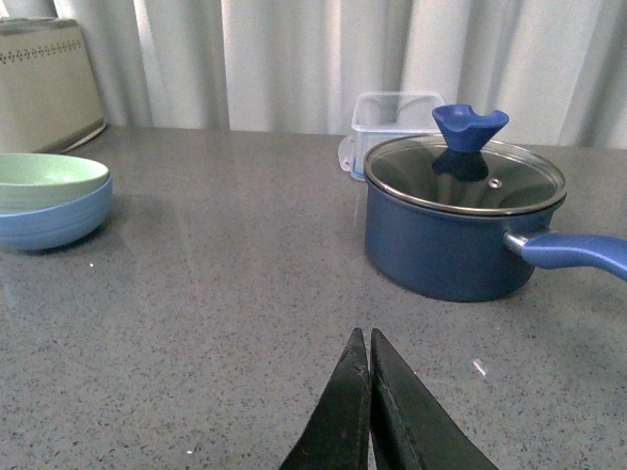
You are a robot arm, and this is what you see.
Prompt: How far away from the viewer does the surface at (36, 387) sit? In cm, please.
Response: 28.2

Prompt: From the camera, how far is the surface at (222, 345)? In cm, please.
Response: 31.4

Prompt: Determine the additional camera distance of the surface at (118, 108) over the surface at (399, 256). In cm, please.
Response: 46.2

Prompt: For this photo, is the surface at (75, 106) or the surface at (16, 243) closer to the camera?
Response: surface at (16, 243)

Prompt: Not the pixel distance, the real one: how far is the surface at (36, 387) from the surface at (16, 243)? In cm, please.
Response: 17.5

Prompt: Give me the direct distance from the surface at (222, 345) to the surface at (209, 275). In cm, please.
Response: 9.5

